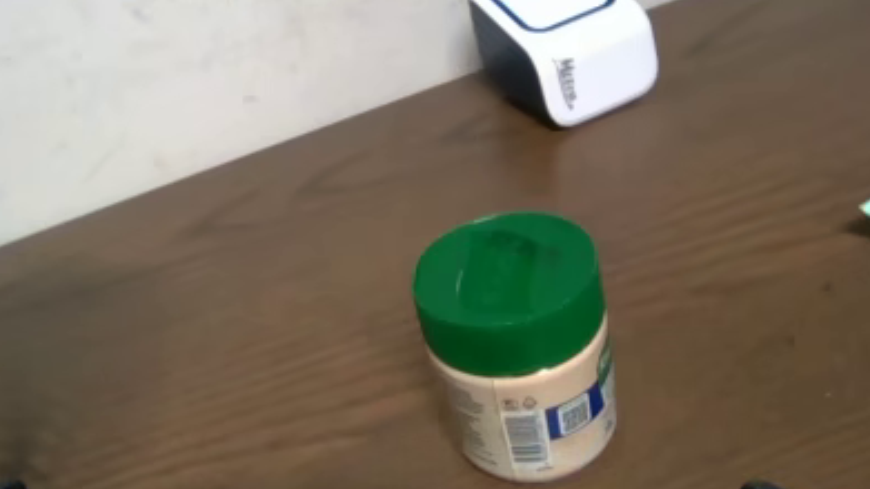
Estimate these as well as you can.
Q1. Give me a length estimate for the jar. Give it in millimeters.
A1. 101 mm

